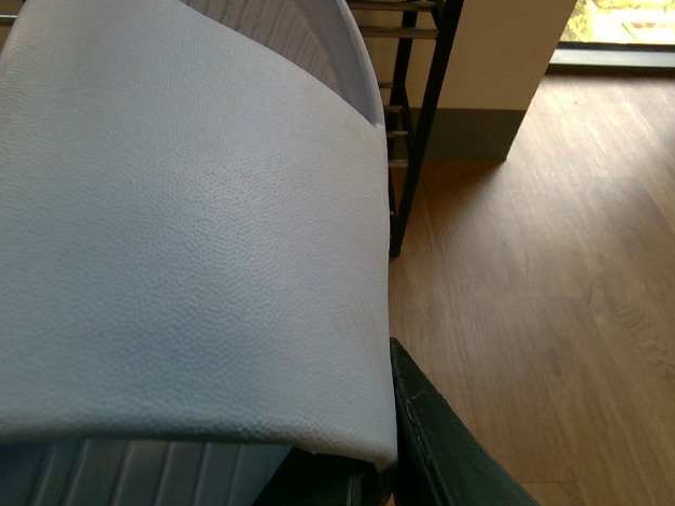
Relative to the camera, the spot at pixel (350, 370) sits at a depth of 6.5 centimeters.
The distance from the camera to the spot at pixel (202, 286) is 5.6 centimeters.
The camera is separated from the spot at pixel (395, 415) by 7.2 centimeters.
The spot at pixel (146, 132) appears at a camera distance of 6.1 centimeters.
